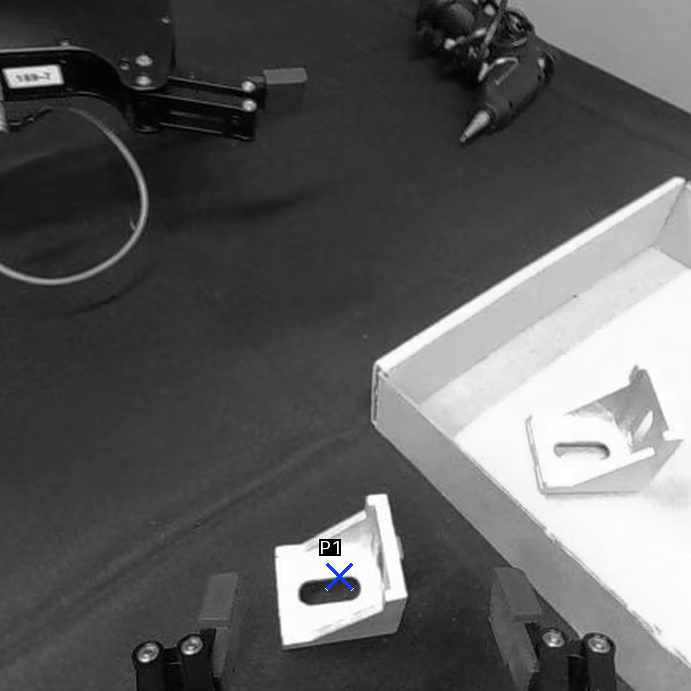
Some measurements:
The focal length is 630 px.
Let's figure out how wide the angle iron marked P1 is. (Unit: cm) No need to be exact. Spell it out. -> Four centimetres.
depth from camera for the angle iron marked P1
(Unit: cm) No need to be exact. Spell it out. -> Twenty-two centimetres.
